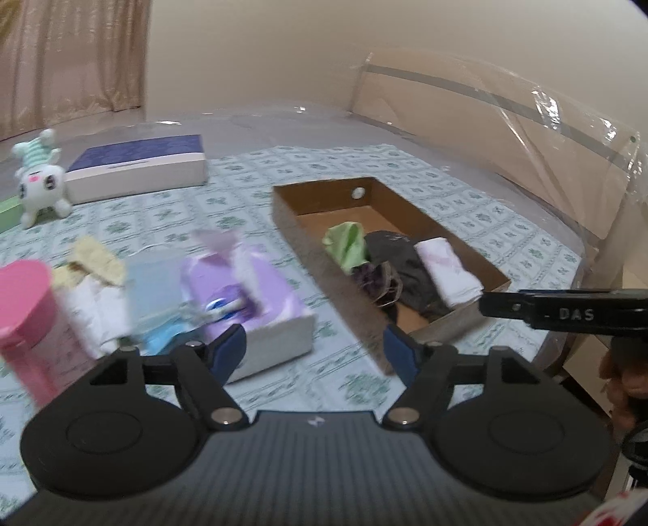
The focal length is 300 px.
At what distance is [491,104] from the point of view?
1.062 metres

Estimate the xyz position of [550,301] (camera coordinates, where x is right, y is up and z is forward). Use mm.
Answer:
(152, -30, 150)

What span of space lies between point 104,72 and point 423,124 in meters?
2.038

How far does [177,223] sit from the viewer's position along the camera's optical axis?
49.0 centimetres

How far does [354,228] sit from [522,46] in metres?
1.328

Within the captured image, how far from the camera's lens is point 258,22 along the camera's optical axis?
3.839ft

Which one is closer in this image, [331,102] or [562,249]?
[562,249]

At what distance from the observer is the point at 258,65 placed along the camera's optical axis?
51.78 inches

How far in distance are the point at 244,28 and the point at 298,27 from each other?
0.312m

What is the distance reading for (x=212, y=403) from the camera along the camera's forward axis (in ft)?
0.202

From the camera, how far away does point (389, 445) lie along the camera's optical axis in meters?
0.049

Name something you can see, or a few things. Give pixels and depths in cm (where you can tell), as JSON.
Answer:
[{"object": "open cardboard box", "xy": [292, 211]}, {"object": "folded white cloth", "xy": [448, 267], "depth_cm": 38.8}, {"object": "white plush toy", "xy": [39, 182]}, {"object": "green cloth", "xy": [348, 245], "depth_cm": 41.6}, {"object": "dark grey garment", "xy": [401, 263], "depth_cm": 41.1}, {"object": "purple tissue box", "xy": [251, 291], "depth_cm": 24.9}]

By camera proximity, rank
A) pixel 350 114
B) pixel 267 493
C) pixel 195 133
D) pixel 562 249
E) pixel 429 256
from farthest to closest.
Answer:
1. pixel 350 114
2. pixel 195 133
3. pixel 562 249
4. pixel 429 256
5. pixel 267 493

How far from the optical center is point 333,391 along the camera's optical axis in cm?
27.7

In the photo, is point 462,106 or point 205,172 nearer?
point 205,172

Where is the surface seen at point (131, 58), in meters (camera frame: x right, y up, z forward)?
(-1.187, 1.278, 1.362)

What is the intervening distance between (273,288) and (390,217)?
348 millimetres

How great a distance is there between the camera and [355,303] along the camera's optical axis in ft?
1.056
